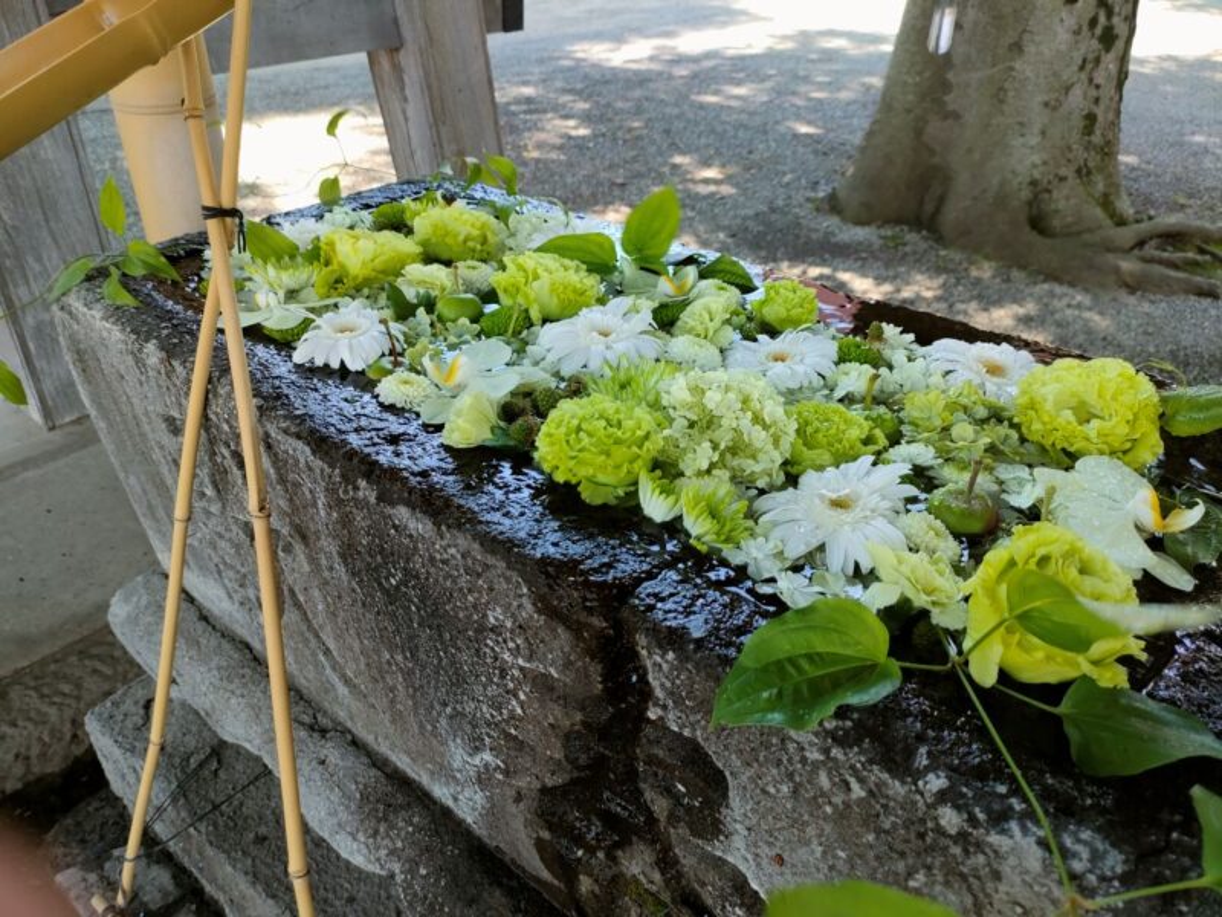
A ruler laid along the green chrysanthemum seen at (1091, 410) would read about 7.9 centimeters.
At its longest, the white chrysanthemum seen at (839, 512) measures roughly 8.1 centimeters.
Checking the white chrysanthemum seen at (839, 512) against the green leaf seen at (808, 668), the farther from the camera turns out to be the white chrysanthemum.
A gripper closing on the green leaf seen at (808, 668) needs an opening of about 4.9 centimeters.
